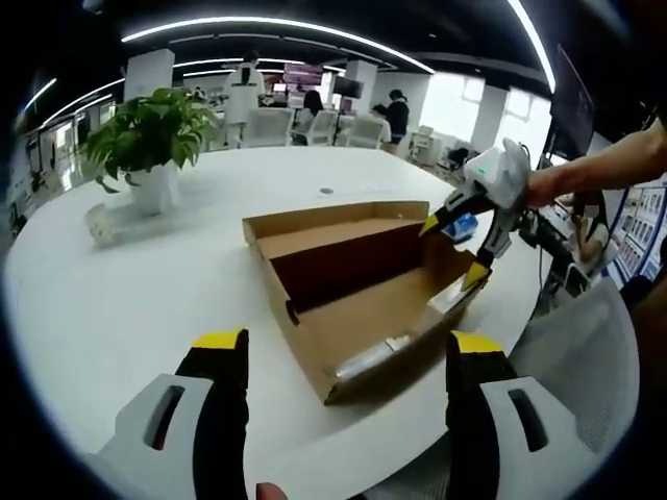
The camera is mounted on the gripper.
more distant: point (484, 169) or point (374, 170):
point (374, 170)
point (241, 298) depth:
11 inches
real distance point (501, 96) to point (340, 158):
198 inches
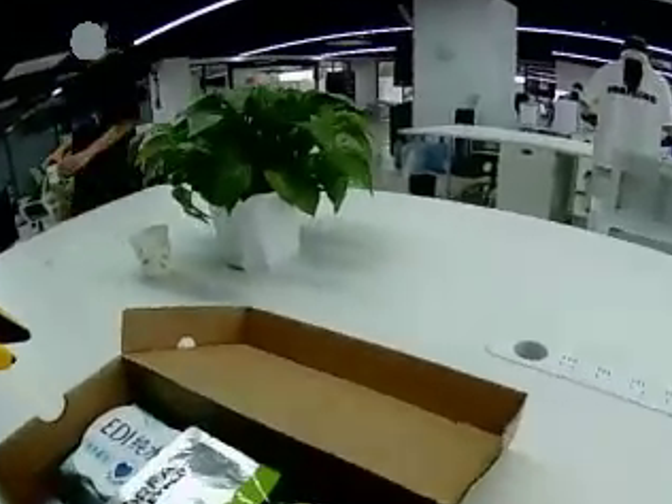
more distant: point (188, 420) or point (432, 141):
point (432, 141)
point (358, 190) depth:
49 inches
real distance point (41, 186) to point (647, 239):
218 inches
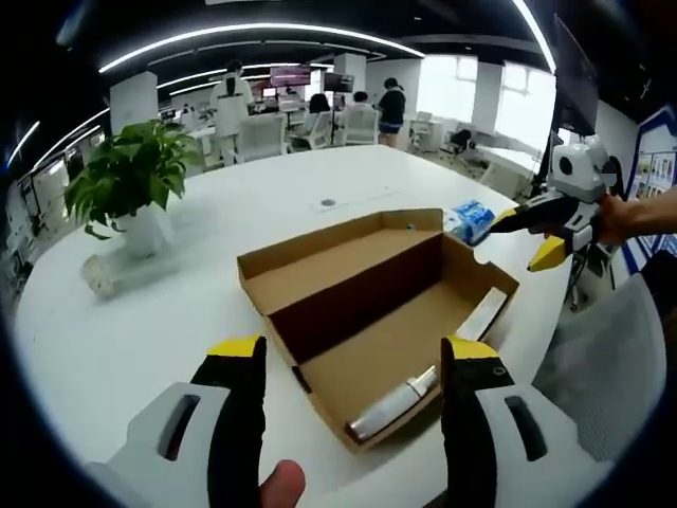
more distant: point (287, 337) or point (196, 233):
point (196, 233)
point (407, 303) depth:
13 inches
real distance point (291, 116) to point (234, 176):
104 inches
